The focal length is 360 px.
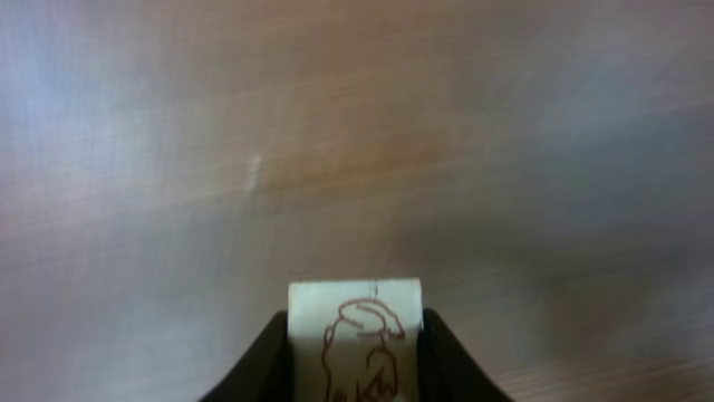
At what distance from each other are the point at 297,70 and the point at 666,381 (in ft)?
0.878

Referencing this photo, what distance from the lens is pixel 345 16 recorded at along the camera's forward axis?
5.61 inches

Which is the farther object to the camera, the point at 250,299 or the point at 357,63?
the point at 250,299

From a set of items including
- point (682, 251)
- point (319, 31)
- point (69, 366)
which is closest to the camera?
point (319, 31)

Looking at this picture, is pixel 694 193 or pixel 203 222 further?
pixel 694 193

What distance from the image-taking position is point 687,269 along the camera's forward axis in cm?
19.2

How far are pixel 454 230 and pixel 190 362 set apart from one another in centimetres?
14.2

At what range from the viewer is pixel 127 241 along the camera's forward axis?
0.512 feet

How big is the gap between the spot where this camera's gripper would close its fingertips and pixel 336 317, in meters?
0.021

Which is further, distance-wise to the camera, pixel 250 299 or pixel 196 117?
pixel 250 299

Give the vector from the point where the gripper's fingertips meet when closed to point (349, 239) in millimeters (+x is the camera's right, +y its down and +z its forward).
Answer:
(-3, -17, 72)

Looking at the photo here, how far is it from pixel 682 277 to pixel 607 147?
0.297 ft

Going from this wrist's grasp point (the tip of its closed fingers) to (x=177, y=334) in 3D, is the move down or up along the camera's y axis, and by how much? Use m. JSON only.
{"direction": "down", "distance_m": 0.029}

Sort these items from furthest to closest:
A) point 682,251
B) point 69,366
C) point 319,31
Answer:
point 682,251
point 69,366
point 319,31

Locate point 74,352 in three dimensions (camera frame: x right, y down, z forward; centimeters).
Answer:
(-13.2, 7.0, 16.7)

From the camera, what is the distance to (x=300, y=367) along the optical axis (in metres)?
0.075

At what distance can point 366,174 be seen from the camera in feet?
0.524

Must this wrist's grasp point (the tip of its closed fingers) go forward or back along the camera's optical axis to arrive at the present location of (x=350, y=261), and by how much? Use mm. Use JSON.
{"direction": "forward", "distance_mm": 75}

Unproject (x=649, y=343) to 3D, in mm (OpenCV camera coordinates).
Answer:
(165, 80, 202)

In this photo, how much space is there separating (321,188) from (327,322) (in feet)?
0.292

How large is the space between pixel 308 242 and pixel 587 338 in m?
0.162

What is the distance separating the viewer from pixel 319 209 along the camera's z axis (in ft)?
0.530

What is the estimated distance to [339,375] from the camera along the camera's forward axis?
0.246 feet

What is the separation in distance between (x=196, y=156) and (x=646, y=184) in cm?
21.1

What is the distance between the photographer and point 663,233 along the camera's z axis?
184mm

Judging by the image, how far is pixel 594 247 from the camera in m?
0.182

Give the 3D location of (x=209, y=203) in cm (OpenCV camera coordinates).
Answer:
(-6.4, 0.1, 15.6)
